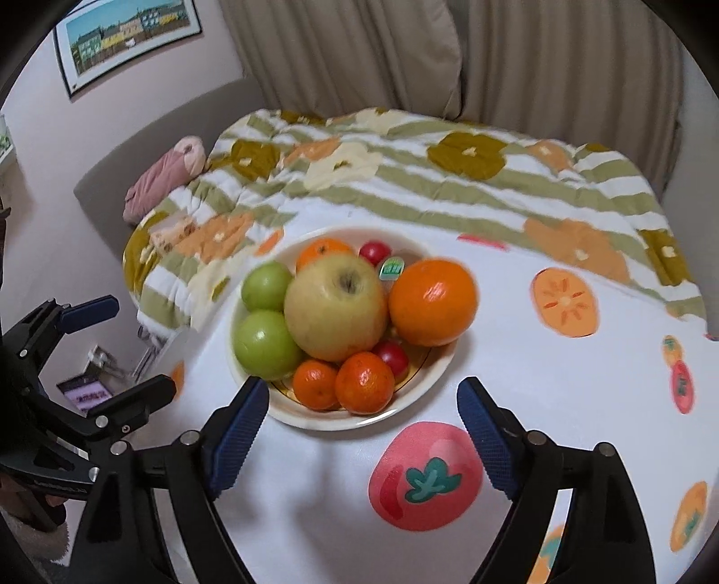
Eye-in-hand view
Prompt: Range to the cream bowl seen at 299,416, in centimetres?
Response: 17.3 centimetres

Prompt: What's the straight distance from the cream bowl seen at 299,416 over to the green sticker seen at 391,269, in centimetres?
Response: 12.9 centimetres

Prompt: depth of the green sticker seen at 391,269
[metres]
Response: 0.214 metres

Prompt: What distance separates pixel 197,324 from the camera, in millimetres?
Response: 569 millimetres

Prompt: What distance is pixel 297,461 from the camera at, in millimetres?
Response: 181 millimetres

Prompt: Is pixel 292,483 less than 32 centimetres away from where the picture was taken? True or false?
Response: true

